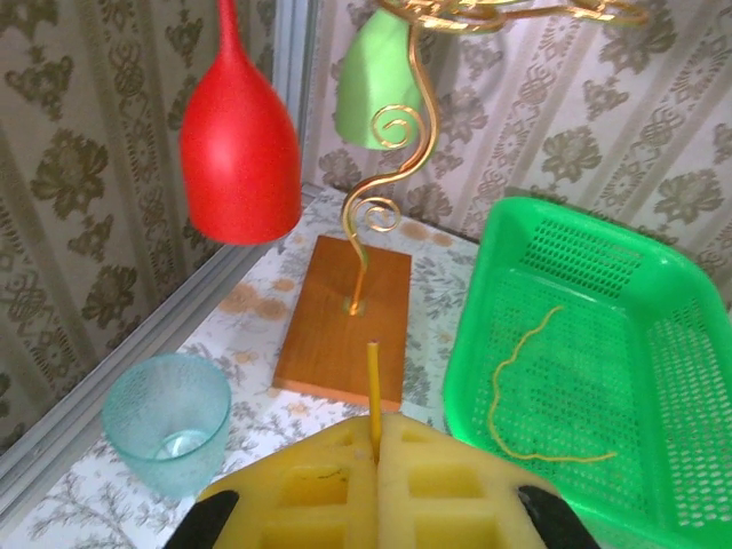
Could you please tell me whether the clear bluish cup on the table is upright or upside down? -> Upright
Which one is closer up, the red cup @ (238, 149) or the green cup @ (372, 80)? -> red cup
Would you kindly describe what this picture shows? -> A yellow gripper holds a thin yellow strand near a gold scrolled stand with a red cup and a green cup hanging upside down, with a translucent cup and a green basket holding another yellow strand on a floral-patterned surface.
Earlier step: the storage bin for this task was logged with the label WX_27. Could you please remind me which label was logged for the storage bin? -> The storage bin was logged with the label WX_27.
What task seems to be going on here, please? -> Moving yellow strings into a basket
